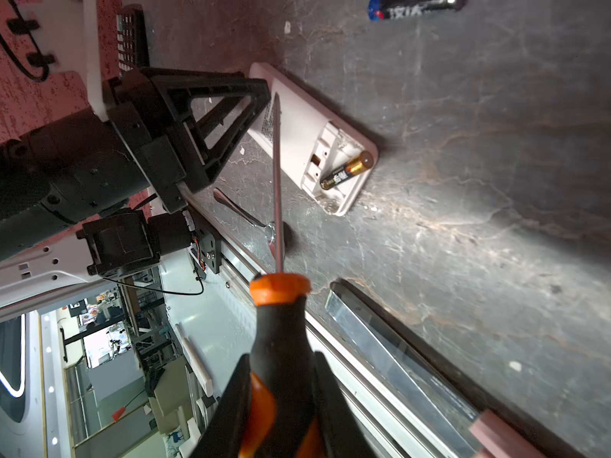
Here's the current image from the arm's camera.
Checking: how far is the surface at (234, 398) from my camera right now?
Approx. 2.6 inches
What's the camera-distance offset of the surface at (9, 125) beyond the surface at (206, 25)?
Approx. 6.3 inches
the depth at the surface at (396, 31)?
Approx. 5.3 inches
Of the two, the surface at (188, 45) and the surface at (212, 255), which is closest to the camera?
The surface at (188, 45)
